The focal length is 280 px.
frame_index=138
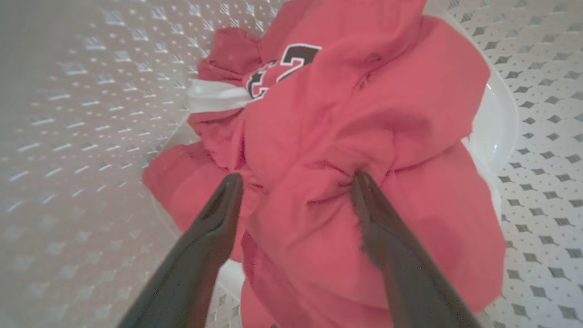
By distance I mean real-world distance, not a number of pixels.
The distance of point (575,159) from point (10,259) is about 277 millimetres.
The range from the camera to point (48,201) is 128 millimetres.
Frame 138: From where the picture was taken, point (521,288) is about 141 millimetres away.
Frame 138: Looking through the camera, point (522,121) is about 169 millimetres away.
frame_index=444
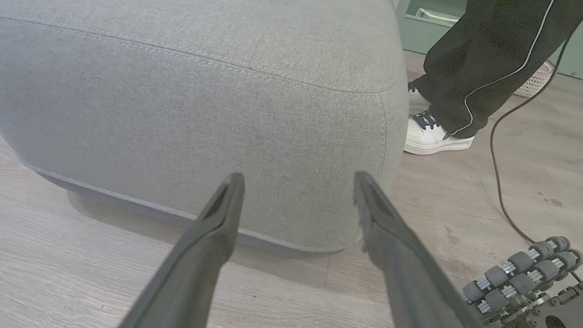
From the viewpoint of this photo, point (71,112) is 316 millimetres away.
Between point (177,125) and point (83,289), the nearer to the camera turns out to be point (177,125).
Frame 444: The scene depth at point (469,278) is 501 millimetres.
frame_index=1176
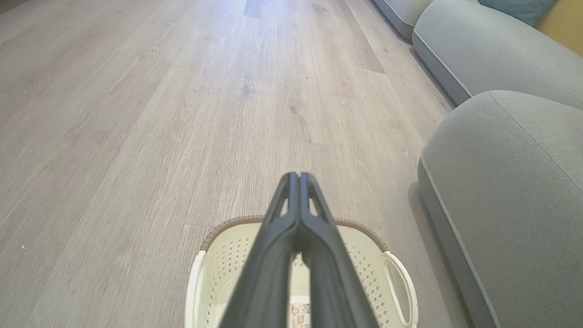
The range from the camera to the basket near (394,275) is 427 millimetres.
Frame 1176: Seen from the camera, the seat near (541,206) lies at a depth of 395 millimetres.
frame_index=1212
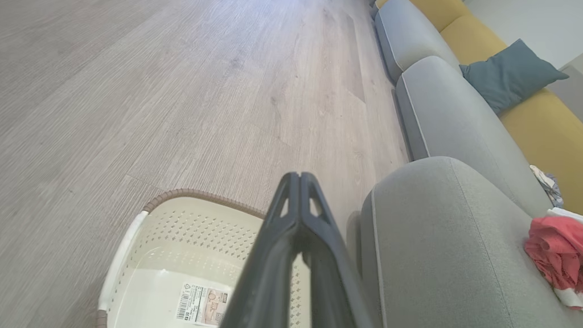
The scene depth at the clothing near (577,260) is 448 millimetres.
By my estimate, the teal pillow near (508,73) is 1610 millimetres from the camera.
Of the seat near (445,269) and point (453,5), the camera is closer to the seat near (445,269).
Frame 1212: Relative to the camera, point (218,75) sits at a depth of 820 millimetres.
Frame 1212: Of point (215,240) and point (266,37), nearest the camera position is point (215,240).
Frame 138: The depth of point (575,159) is 140 millimetres.
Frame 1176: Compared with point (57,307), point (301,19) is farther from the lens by 1137 millimetres.
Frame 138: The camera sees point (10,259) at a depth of 118 millimetres.
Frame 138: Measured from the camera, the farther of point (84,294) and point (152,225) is point (152,225).
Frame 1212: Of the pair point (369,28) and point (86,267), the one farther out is point (369,28).
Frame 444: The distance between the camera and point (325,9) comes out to 333 millimetres.
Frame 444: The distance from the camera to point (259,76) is 256 millimetres.
